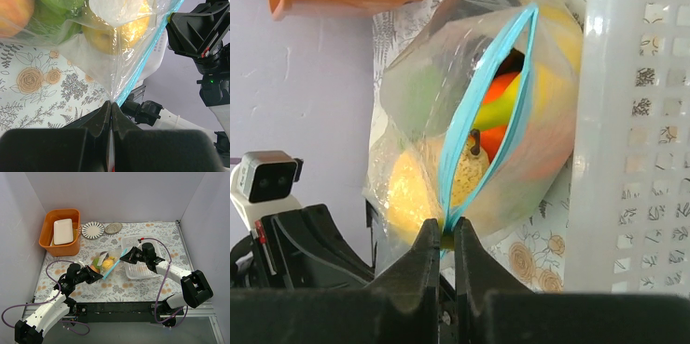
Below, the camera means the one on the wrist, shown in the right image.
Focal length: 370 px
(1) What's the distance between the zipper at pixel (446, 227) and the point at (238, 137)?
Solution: Straight line: 648 millimeters.
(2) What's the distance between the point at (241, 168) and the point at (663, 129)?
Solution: Straight line: 320 millimeters.
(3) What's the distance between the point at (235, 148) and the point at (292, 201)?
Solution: Straight line: 388 millimeters.
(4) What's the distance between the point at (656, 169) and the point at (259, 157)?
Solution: Straight line: 304 millimeters.
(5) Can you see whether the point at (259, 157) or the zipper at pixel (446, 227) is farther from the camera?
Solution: The point at (259, 157), I'd say.
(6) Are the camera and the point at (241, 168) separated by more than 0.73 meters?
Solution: no
